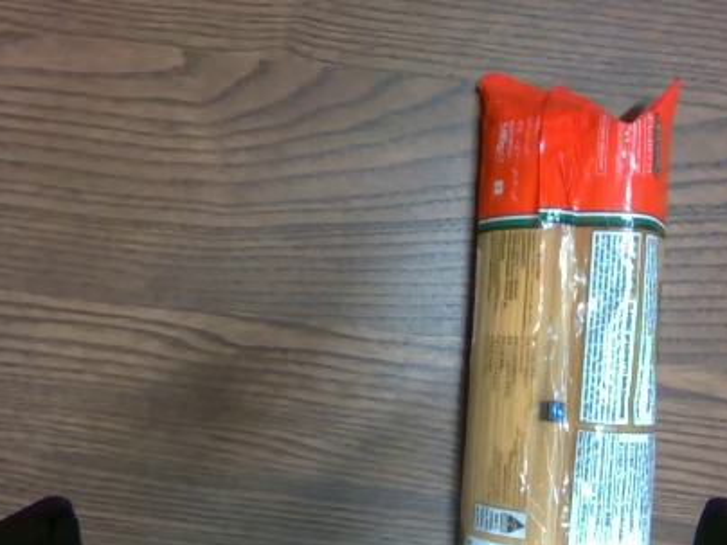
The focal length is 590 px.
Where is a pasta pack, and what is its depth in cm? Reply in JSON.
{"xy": [576, 162], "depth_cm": 23.3}
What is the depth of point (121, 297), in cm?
27.3
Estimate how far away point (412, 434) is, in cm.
27.1
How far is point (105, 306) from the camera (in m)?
0.273
